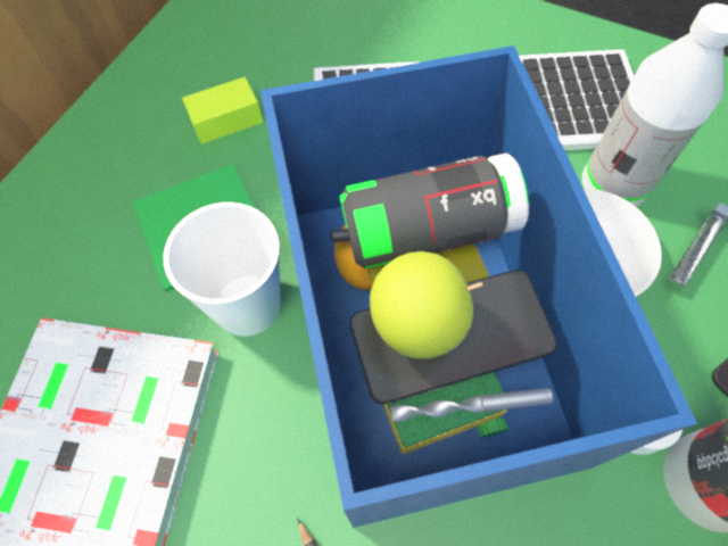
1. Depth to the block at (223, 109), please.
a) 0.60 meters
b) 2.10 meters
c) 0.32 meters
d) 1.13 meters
a
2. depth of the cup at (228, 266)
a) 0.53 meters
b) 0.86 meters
a
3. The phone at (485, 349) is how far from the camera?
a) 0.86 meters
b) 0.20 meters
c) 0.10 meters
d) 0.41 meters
d
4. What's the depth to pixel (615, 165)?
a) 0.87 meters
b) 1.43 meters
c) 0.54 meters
c
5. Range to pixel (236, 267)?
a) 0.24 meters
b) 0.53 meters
b
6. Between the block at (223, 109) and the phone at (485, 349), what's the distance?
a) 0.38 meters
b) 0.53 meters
a
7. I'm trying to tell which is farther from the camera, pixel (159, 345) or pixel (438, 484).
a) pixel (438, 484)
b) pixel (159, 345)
b
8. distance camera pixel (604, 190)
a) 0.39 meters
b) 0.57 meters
b
